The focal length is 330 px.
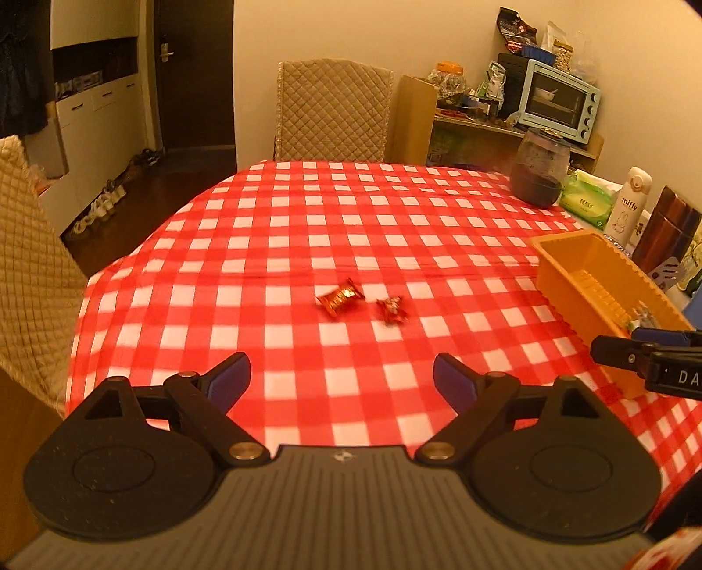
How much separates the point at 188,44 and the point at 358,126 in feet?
7.39

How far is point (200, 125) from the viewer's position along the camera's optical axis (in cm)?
259.9

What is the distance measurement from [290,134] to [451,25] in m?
0.88

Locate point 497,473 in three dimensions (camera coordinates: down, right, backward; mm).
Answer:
(37, 30, -49)

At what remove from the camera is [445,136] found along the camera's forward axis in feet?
4.54

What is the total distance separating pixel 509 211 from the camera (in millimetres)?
570

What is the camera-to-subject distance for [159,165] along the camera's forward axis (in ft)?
8.13

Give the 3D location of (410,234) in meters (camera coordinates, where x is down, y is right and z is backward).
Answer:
(-0.063, 0.101, -0.475)

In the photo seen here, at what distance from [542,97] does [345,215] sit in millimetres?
1179

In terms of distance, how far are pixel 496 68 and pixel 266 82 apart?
988 millimetres

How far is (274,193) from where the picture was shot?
53.7 cm

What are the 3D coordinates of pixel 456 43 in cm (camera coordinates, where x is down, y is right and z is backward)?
(-102.9, 50.0, -110.6)

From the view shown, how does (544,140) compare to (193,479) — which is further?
(544,140)

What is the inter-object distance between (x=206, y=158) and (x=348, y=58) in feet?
6.28

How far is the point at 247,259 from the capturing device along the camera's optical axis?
39.6 centimetres

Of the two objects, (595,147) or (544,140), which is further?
(595,147)

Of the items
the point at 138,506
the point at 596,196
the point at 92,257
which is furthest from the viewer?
the point at 92,257

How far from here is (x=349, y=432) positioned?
243mm

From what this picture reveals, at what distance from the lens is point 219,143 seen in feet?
8.95

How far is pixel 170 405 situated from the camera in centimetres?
8.2

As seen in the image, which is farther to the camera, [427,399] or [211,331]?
[211,331]

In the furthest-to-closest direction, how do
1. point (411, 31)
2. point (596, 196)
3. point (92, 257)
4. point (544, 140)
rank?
point (92, 257)
point (411, 31)
point (596, 196)
point (544, 140)

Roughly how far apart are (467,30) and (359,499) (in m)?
1.62
